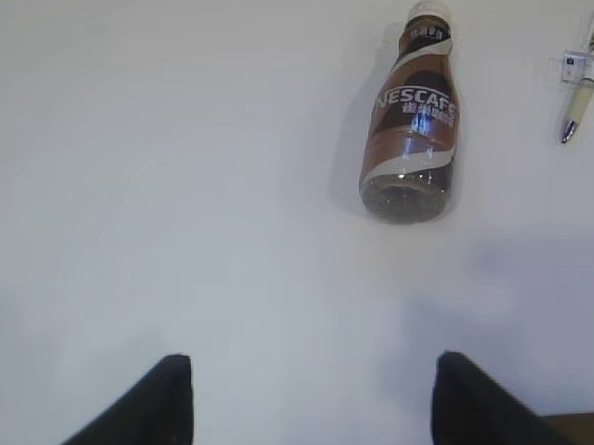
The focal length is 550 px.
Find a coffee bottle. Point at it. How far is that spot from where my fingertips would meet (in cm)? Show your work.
Where the fingertips would meet: pixel (313, 393), depth ≈ 12.0 cm
Coffee bottle: pixel (405, 180), depth ≈ 33.0 cm
Ahead = object depth - fingertip depth = 33.0 - 12.0 = 21.0 cm
Right of the fingertips ≈ 5.9 cm
Down from the fingertips ≈ -7.1 cm
Straight-line distance = √(ahead² + right² + down²) = √(21.0² + 5.9² + (-7.1)²) = 22.9 cm
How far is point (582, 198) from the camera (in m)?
0.381
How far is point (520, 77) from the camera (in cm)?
42.1
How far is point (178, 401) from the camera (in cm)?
10.7
